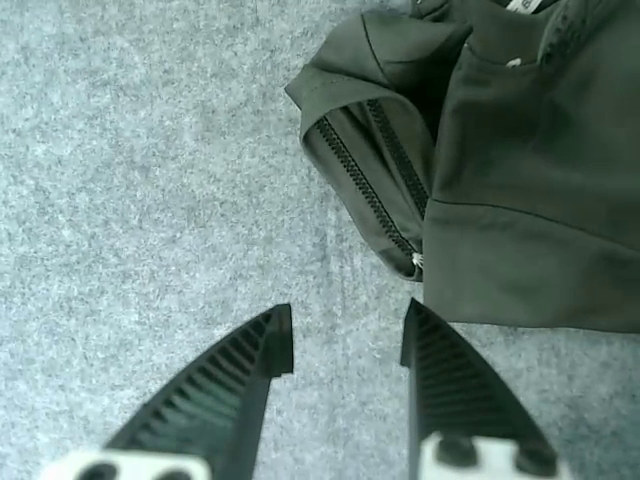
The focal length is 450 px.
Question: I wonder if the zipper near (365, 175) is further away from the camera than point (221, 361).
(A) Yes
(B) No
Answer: (A) Yes

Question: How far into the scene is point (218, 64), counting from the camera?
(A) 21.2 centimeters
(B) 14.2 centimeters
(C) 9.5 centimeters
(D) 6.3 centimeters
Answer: (A) 21.2 centimeters

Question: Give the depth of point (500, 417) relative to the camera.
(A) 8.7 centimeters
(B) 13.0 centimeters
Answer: (A) 8.7 centimeters

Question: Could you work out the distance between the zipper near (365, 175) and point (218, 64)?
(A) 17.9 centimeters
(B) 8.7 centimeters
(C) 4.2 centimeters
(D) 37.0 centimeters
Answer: (B) 8.7 centimeters

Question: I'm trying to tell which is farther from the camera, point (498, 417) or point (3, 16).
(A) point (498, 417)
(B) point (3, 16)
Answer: (B) point (3, 16)

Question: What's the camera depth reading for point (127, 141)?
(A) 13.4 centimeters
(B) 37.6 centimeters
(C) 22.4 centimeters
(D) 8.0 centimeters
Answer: (C) 22.4 centimeters

